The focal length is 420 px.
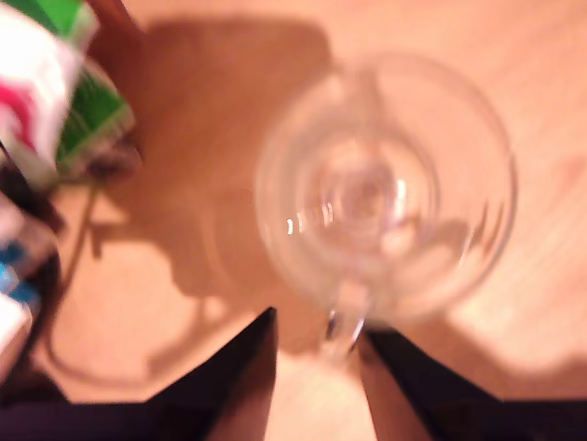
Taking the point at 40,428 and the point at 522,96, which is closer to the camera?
the point at 40,428

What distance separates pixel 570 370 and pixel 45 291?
0.286 meters

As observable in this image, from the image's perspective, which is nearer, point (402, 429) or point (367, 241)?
point (402, 429)

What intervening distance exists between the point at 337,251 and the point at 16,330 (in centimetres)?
16.9

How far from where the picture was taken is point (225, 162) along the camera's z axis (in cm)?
23.1

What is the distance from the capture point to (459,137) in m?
0.213

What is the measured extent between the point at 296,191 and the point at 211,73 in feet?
0.257

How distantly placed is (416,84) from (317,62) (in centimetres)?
5.2

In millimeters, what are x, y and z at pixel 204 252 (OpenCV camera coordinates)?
(-49, 18, 233)

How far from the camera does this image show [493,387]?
0.213 metres

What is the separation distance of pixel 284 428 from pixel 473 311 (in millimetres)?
119

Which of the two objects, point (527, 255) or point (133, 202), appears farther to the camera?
point (133, 202)

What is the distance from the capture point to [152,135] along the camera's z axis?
0.774ft

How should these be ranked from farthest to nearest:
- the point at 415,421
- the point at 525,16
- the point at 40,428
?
the point at 525,16 → the point at 415,421 → the point at 40,428

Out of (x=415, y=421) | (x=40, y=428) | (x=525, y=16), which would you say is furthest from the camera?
(x=525, y=16)

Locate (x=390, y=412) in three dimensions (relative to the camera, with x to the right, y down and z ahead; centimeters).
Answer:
(2.2, 4.4, 9.6)

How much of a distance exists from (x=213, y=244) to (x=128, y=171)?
6.2 cm

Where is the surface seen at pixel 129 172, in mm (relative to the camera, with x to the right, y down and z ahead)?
(-91, -26, 238)

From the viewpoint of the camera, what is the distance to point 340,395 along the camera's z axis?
0.224 m

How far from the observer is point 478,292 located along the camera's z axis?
0.213 meters

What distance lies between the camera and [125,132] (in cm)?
23.8

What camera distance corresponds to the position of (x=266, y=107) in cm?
22.7

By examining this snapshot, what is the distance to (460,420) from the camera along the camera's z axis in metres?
0.060
